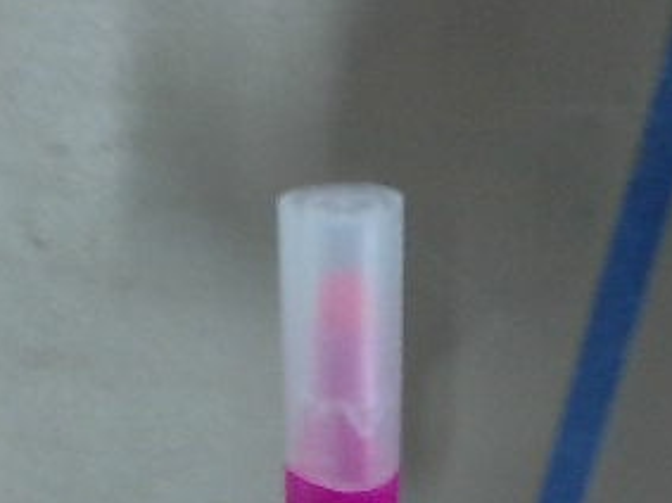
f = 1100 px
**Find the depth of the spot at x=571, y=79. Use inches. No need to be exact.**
8 in or so.

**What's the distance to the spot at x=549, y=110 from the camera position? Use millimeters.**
The spot at x=549, y=110 sits about 218 mm away.

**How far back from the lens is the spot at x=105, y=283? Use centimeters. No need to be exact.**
I'd estimate 23 cm.

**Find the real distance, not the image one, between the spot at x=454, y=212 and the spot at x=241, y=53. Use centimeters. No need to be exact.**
It's about 5 cm.

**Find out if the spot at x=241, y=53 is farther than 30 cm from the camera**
nope

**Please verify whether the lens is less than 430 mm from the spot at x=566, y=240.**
yep

